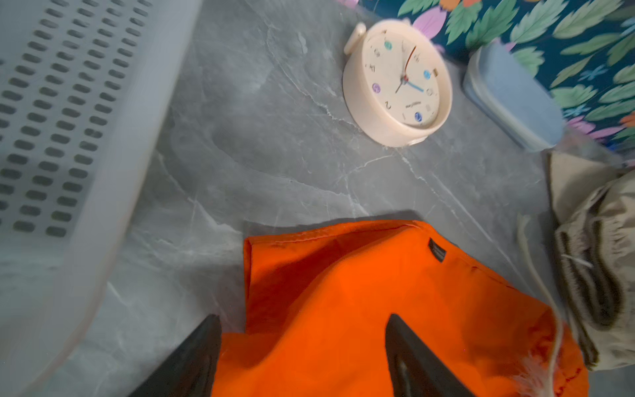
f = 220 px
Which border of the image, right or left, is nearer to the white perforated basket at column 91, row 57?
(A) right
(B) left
B
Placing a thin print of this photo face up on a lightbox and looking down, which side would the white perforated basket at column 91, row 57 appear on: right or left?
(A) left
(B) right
A
